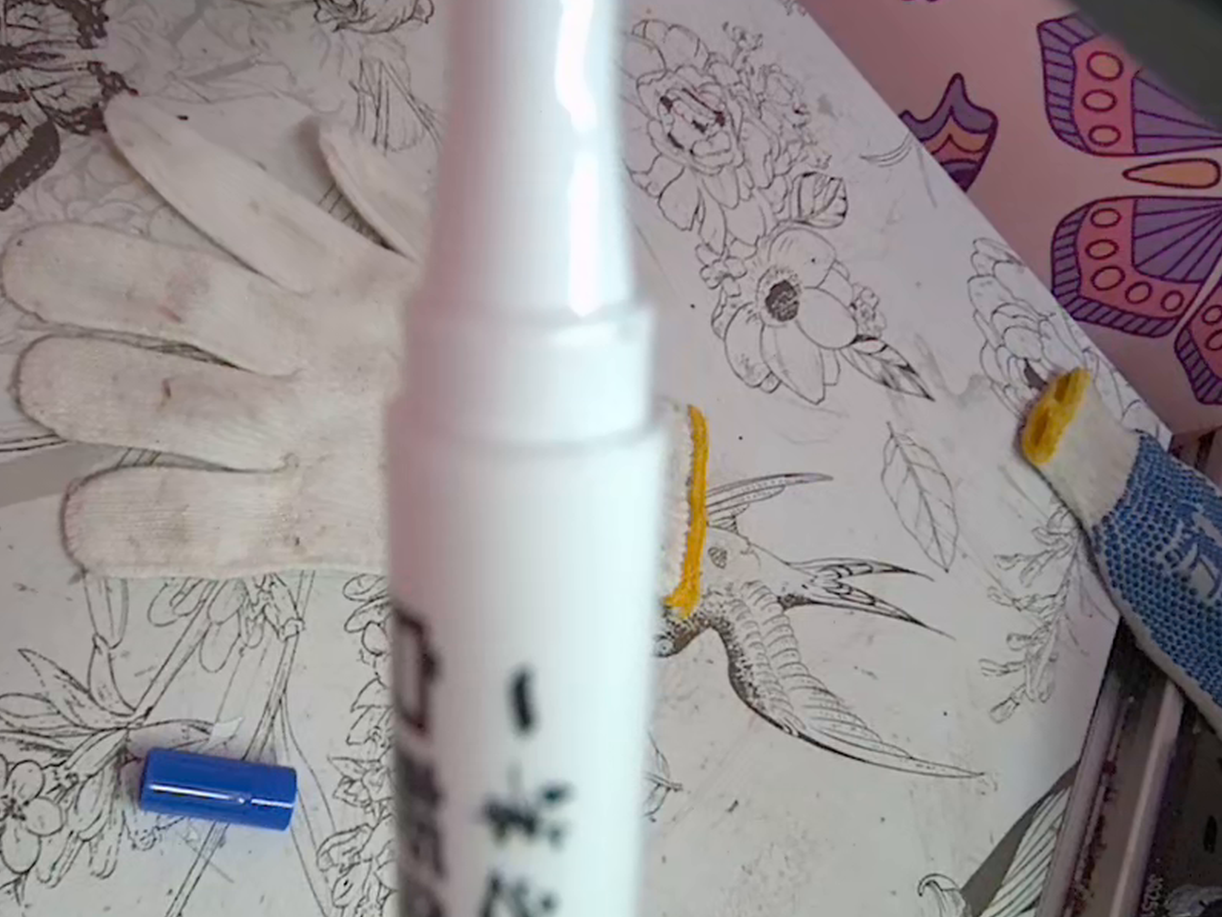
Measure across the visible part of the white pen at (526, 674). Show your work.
Actual size ≈ 1.3 cm
Endpoints: (389, 674), (650, 675)
Size in the image = √((650 - 389)² + (675 - 674)²) = 261 px
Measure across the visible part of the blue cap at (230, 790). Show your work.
Actual size ≈ 3.5 cm
Endpoints: (140, 778), (297, 800)
Size in the image = √((297 - 140)² + (800 - 778)²) = 159 px
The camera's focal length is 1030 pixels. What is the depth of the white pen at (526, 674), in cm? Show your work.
Depth = focal length × actual size / size in the image = 1030 × 1.3 / 261 = 5.1 cm
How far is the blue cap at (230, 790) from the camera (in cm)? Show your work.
Depth = focal length × actual size / size in the image = 1030 × 3.5 / 159 = 22.7 cm
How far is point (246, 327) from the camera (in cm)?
29.0
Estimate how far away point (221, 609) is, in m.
0.262
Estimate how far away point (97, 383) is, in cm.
26.2
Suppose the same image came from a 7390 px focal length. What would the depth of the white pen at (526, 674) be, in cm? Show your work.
Depth = focal length × actual size / size in the image = 7390 × 1.3 / 261 = 36.8 cm
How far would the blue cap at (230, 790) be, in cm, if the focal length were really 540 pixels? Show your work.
Depth = focal length × actual size / size in the image = 540 × 3.5 / 159 = 11.9 cm
